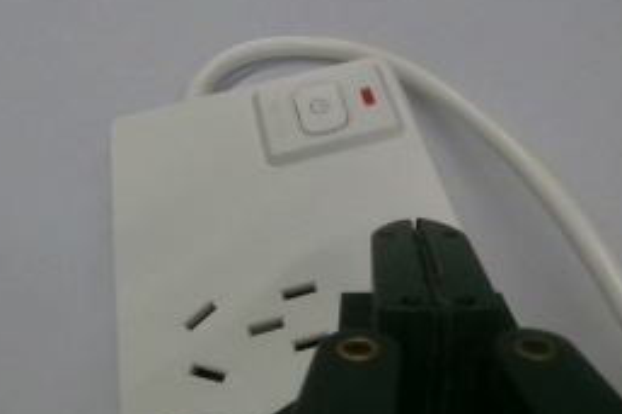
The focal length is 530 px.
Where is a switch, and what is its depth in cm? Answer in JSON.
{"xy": [318, 115], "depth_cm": 14.7}
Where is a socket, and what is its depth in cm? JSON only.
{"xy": [257, 330], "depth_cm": 11.9}
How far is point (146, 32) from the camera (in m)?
0.208
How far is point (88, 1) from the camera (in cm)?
21.9
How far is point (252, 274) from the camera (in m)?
0.126
